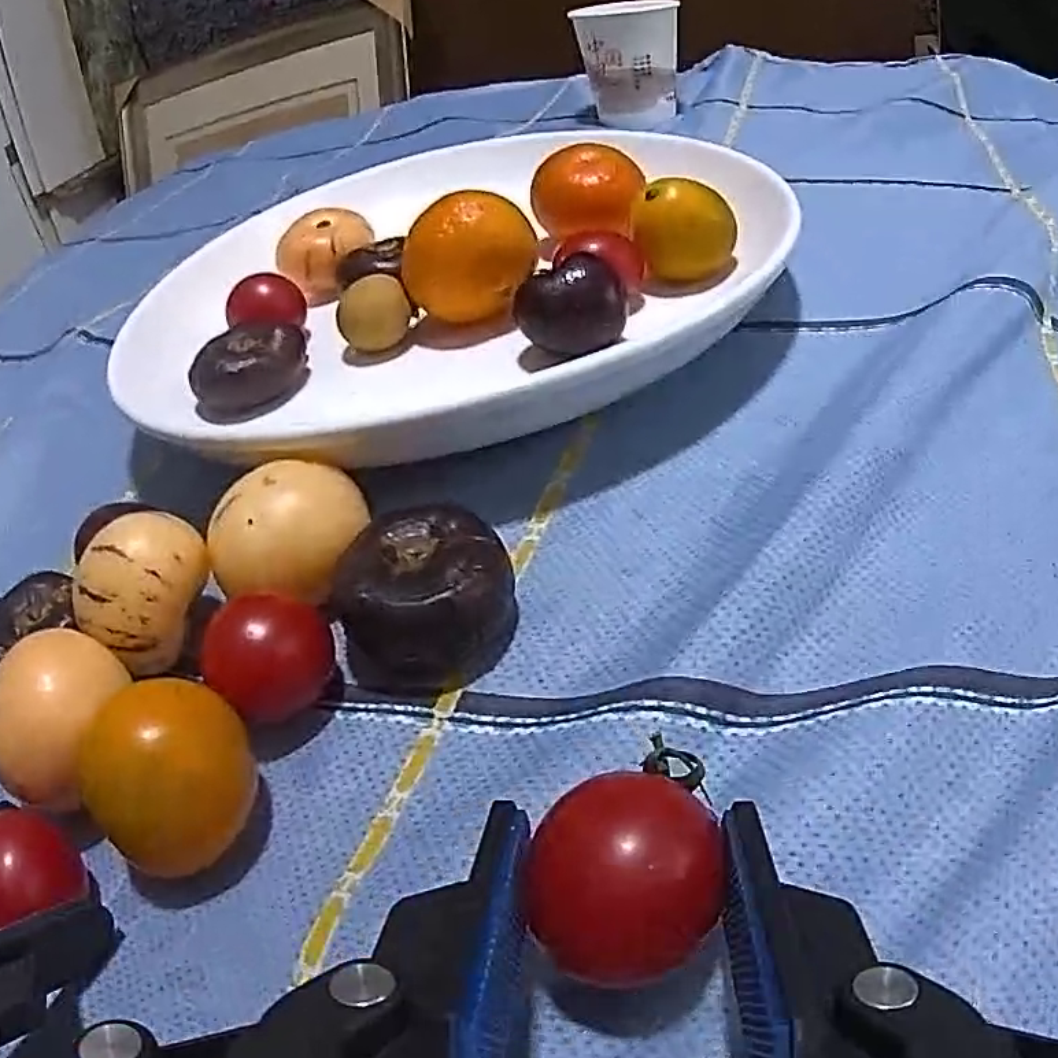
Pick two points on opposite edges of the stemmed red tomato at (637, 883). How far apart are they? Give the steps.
True size ≈ 2.9 cm
Edge pixels: (576, 786), (687, 962)
Size in the image = sqrt((687 - 576)^2 + (962 - 786)^2) = 208 px
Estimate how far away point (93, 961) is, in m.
0.133
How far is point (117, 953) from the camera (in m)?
0.139
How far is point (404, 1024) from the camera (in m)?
0.074
